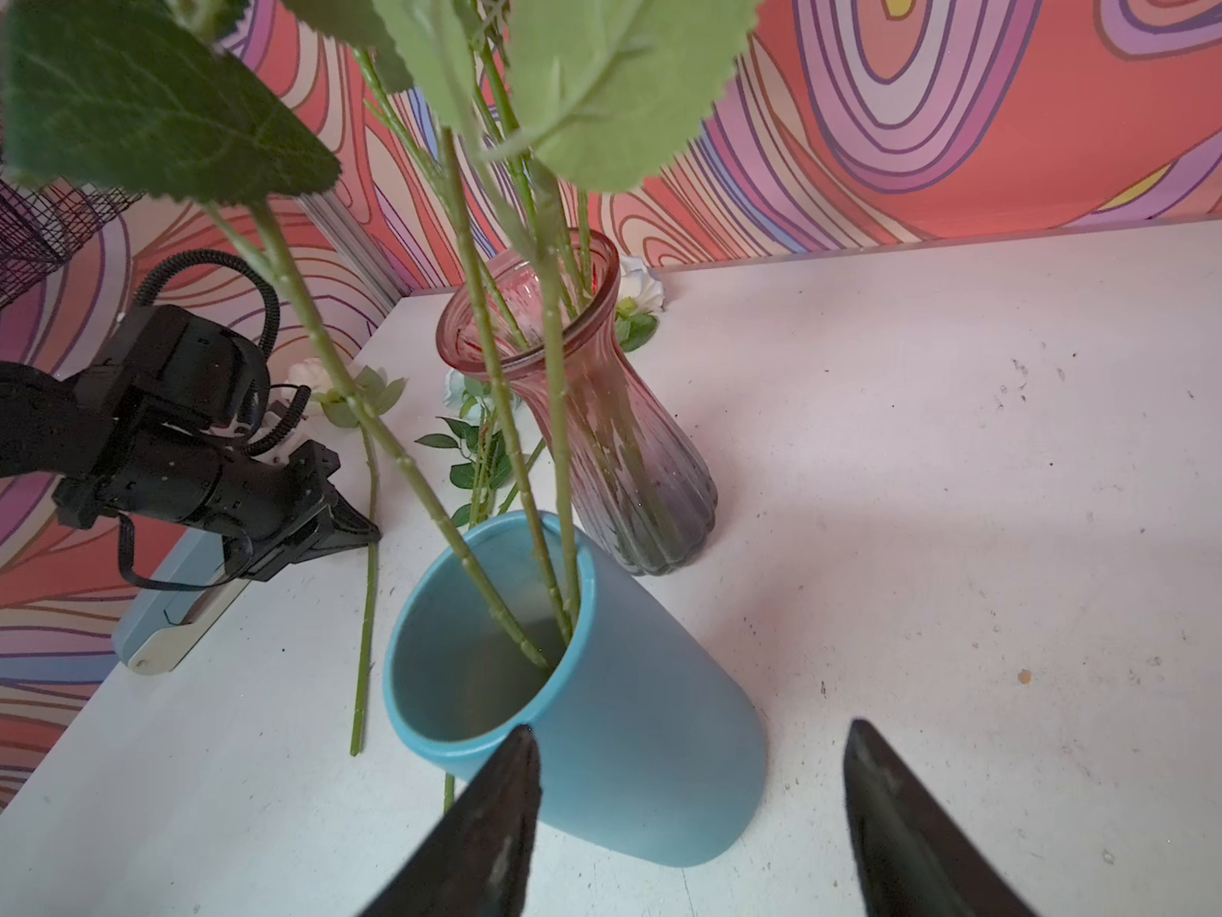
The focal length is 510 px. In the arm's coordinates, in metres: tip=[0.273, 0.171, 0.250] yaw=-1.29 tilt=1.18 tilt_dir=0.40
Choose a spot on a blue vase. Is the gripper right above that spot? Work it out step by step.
Blue vase: at (647, 727)
Spot straight below the gripper: (808, 863)
Error right in the image ≈ -0.036 m
Error up in the image ≈ 0.024 m
Image right, in the arm's axes = (cos(yaw), sin(yaw)) = (cos(-1.29), sin(-1.29)) = (0.277, -0.961)
Image up, in the arm's axes = (-sin(yaw), cos(yaw)) = (0.961, 0.277)
Move = error right * image right + error up * image up = -0.036 * (0.277, -0.961) + 0.024 * (0.961, 0.277) = (0.013, 0.041) m
Goal = tip + move = (0.273, 0.171) + (0.013, 0.041) = (0.286, 0.212) m
Length of the move = sqrt(0.013^2 + 0.041^2) = 0.043 m
Lined up (within 0.02 m)? 0.043 >= 0.02, so no
